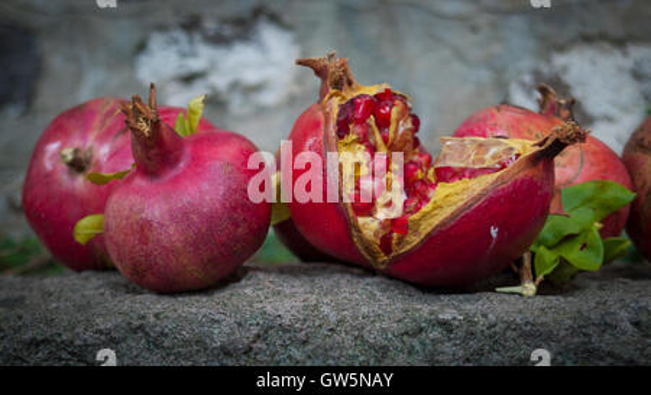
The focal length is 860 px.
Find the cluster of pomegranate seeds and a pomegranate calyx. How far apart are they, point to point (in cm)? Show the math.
Cluster of pomegranate seeds: at (414, 156), depth ≈ 40.2 cm
Pomegranate calyx: at (151, 136), depth ≈ 36.8 cm
Offset in the image plane ≈ 11.7 cm
Depth offset = 40.2 − 36.8 = 3.4 cm
Total distance = √(offset in the image plane² + depth offset²) = √(11.7² + 3.4²) = 12.2 cm
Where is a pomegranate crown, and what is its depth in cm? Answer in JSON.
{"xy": [330, 73], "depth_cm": 39.5}
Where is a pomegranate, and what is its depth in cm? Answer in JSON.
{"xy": [433, 196], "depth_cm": 36.4}
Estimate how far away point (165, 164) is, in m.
0.38
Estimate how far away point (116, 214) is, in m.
0.38
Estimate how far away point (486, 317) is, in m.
0.34
